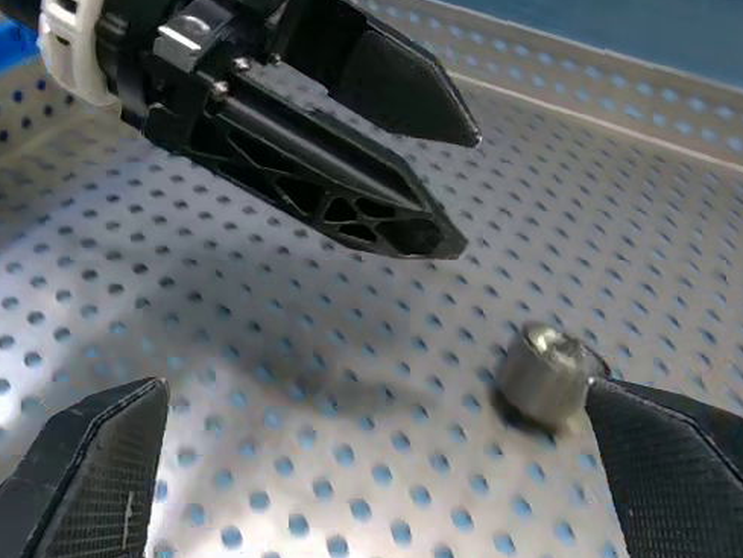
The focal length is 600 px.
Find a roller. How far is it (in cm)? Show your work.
Position in the image: (541, 373)
Edges: (511, 418), (576, 338)
Size in the image = sqrt((576 - 511)**2 + (418 - 338)**2) = 103 px
Actual size ~ 3.8 cm
Depth = focal length * actual size / size in the image = 600 * 3.8 / 103 = 22.1 cm
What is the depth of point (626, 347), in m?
0.250
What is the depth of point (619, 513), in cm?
9.1
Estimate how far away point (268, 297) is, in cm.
25.5
